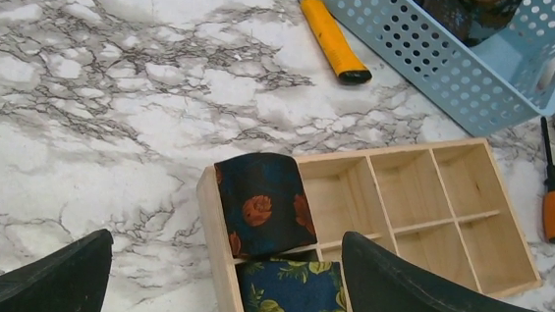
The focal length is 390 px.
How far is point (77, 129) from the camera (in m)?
0.348
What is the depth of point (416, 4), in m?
0.438
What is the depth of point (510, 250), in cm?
39.3
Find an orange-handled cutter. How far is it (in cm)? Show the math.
Position in the image: (331, 37)
Endpoints: (320, 46), (342, 31)
Apparent size = sqrt((342 - 320)^2 + (46 - 31)^2) = 27 px
Actual size ≈ 3.0 cm
Distance = focal length * actual size / apparent size = 390 * 3.0 / 27 = 43.3 cm
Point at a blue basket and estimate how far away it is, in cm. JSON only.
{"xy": [437, 50], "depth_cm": 41.9}
